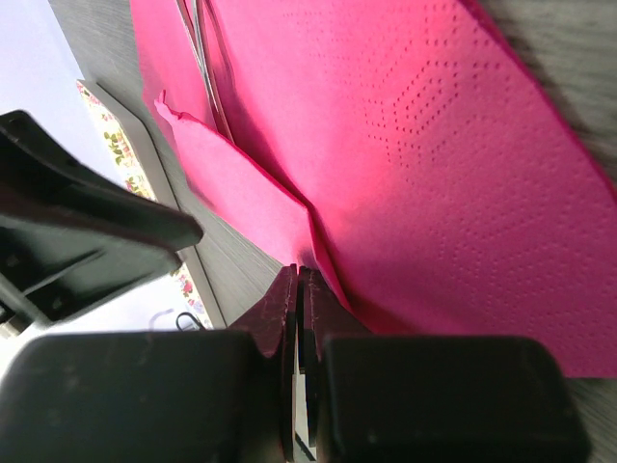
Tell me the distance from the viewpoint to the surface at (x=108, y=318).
The depth is 75.8cm.

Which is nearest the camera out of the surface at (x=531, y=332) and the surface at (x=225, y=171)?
Pretty sure it's the surface at (x=531, y=332).

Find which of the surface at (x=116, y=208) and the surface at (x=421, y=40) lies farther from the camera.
I'd go with the surface at (x=116, y=208).

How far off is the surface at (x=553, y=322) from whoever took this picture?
The depth is 6.8cm.

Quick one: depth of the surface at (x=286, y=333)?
8.4cm from the camera.

